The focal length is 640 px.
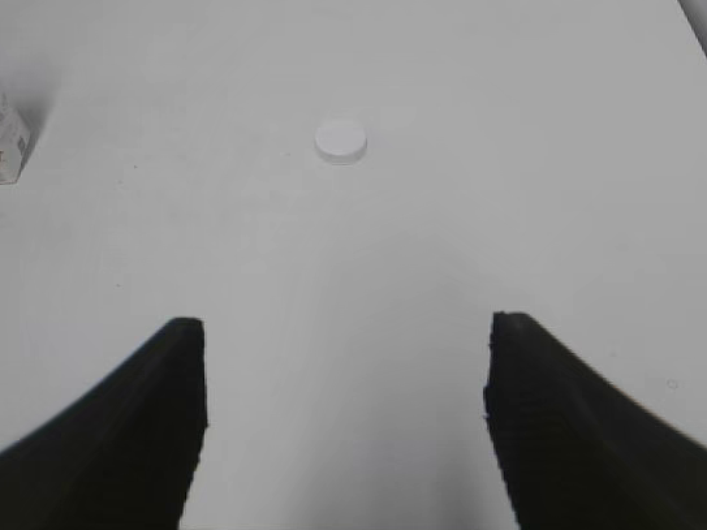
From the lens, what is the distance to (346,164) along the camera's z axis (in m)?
0.469

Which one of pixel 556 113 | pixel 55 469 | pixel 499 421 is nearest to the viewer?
pixel 55 469

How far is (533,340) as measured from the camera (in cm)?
10.5

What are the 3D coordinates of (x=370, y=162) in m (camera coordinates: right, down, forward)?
(0.013, -0.076, 0.470)

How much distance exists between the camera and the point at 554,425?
9.1 centimetres

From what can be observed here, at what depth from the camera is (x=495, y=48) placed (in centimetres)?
54.4

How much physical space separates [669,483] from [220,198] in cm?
40.7

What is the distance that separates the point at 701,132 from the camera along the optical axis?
49.0cm

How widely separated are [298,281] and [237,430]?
0.100 metres

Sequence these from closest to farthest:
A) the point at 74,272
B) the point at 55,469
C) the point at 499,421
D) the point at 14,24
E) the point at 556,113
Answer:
the point at 55,469 → the point at 499,421 → the point at 74,272 → the point at 556,113 → the point at 14,24

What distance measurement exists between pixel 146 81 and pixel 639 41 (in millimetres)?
423

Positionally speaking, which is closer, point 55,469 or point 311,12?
point 55,469

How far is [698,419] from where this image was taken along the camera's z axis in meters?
0.363

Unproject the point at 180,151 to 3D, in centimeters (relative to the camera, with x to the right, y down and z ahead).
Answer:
(-12.9, -8.5, 47.4)

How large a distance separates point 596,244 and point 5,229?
0.396m

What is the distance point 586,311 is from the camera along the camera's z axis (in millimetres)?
400

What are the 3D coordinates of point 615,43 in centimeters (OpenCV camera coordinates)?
(22.8, -19.3, 54.9)

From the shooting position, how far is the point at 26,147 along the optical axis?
47.1 centimetres

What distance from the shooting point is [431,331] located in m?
0.392

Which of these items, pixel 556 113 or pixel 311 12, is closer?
pixel 556 113

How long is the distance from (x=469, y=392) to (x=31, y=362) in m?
0.253

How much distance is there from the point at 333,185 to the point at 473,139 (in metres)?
0.115

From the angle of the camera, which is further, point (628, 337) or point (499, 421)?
point (628, 337)
